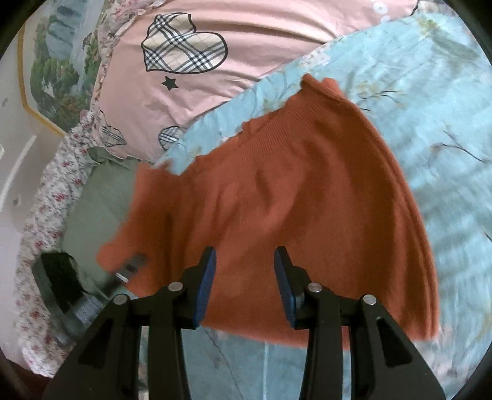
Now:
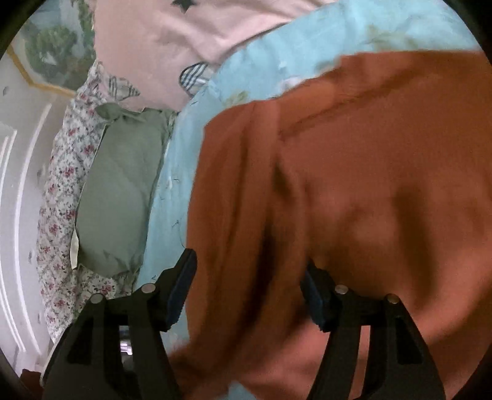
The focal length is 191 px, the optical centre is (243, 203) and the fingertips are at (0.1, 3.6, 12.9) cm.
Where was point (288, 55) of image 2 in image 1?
[224, 123]
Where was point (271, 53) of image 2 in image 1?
[215, 122]
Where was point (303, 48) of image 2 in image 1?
[232, 118]
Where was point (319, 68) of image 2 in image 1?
[237, 130]
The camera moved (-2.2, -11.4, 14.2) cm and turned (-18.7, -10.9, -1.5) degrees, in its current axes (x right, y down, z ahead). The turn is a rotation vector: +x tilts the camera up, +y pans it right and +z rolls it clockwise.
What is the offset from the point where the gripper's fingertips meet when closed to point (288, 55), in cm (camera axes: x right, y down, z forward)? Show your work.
Same point in image 1: (224, 123)
Lens distortion: too large to triangulate
Depth: about 17.6 cm
Right of the camera: about 5.5 cm
Down from the camera: about -18.2 cm
Offset = (right, down, depth) - fingertips = (5.5, -18.2, 17.6) - (0.1, 3.6, 12.9) = (5.4, -21.8, 4.7) cm
Between the fingers? no
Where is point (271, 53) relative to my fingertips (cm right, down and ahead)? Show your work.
Same point in image 1: (215, 122)
Lens distortion: too large to triangulate
Depth: about 19.7 cm
Right of the camera: about 3.7 cm
Down from the camera: about -20.3 cm
Offset = (right, down, depth) - fingertips = (3.7, -20.3, 19.7) - (0.1, 3.6, 12.9) = (3.6, -23.9, 6.8) cm
Between the fingers? no
